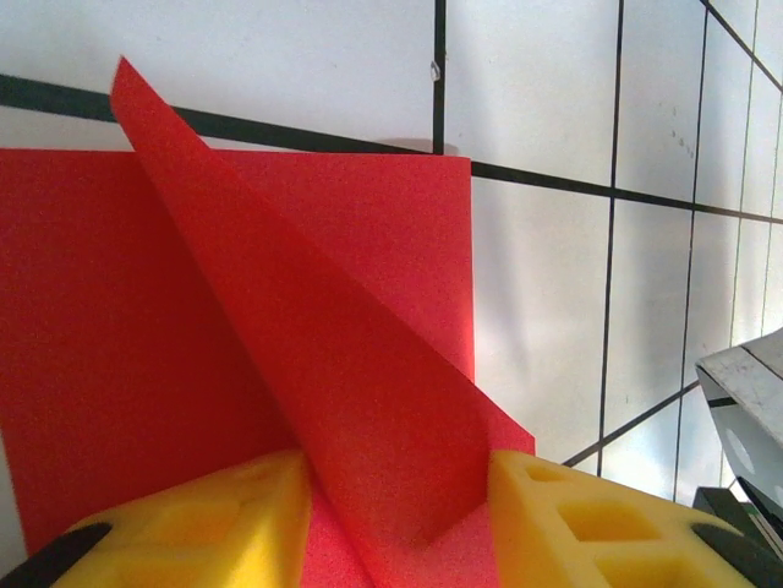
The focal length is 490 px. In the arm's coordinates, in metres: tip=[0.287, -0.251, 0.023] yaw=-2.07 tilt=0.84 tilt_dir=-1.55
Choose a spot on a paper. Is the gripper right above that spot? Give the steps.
Paper: pixel (368, 404)
Going straight down, the gripper lands at: (396, 473)
Gap right in the image: about -0.010 m
Gap up in the image: about 0.016 m
Image right, in the arm's axes = (cos(yaw), sin(yaw)) = (cos(-2.07), sin(-2.07)) = (-0.479, -0.878)
Image up, in the arm's axes = (-sin(yaw), cos(yaw)) = (0.878, -0.479)
Move = gap right * image right + gap up * image up = -0.010 * (-0.479, -0.878) + 0.016 * (0.878, -0.479) = (0.019, 0.001) m
New position = tip + move = (0.287, -0.251) + (0.019, 0.001) = (0.306, -0.250) m
Distance to move = sqrt(0.019^2 + 0.001^2) = 0.019 m
Lined up (within 0.02 m)? 0.019 < 0.02, so yes
